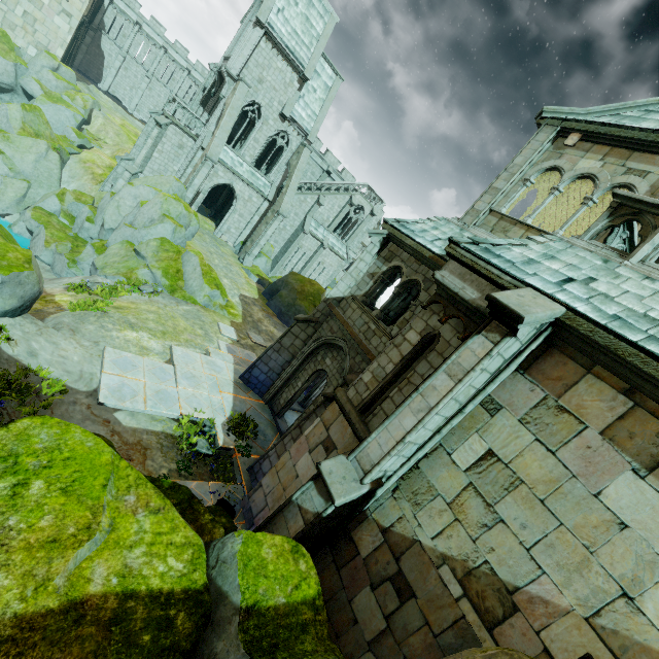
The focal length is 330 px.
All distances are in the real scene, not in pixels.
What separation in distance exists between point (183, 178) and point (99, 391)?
24.3 meters

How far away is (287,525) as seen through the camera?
6195 millimetres

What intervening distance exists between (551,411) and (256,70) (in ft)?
105

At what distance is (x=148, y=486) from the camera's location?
334cm

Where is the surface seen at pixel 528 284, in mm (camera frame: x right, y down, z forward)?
(3392, -763, 5609)

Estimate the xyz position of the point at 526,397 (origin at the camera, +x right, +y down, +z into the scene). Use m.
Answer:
(3.22, 1.12, 5.38)

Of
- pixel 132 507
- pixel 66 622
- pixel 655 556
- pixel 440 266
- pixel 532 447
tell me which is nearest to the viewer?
pixel 66 622

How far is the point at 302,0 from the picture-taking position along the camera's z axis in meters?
25.9

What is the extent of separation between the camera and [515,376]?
18.4 feet

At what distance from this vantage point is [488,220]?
423 inches

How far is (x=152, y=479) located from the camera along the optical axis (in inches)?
194

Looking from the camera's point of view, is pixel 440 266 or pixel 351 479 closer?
pixel 351 479

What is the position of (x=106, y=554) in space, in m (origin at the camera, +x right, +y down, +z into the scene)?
(-1.81, 1.83, 2.68)

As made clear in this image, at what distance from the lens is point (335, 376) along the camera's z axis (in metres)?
11.7

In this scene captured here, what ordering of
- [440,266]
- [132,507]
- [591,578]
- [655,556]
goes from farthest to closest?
[440,266] → [591,578] → [655,556] → [132,507]

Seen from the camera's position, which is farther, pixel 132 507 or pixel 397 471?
pixel 397 471

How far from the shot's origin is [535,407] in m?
5.24

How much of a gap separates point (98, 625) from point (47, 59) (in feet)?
173

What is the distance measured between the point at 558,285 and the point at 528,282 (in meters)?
0.47

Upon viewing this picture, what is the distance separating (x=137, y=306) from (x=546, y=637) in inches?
606

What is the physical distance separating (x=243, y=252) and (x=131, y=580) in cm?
3009

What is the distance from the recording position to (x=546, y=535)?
15.2 feet

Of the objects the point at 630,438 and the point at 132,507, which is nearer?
the point at 132,507
